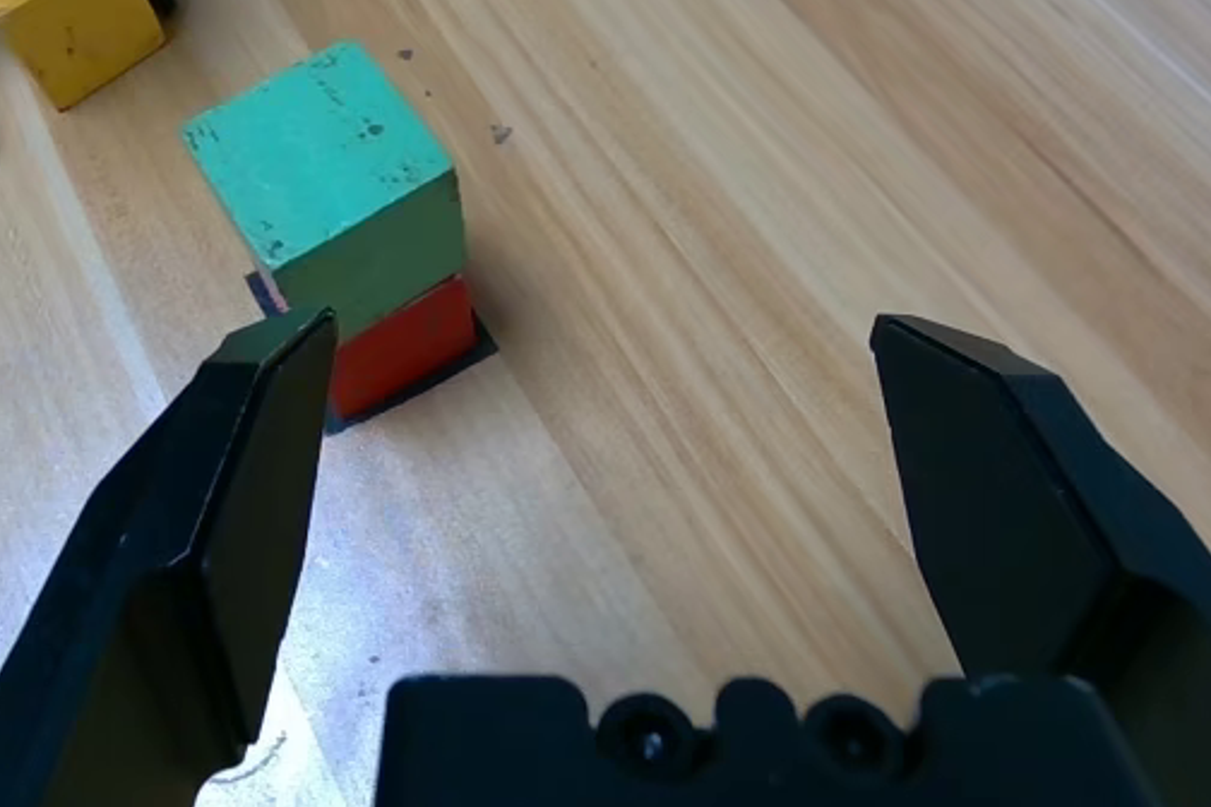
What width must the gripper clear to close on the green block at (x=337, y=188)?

4.0 cm

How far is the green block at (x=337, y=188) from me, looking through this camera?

17.8 cm

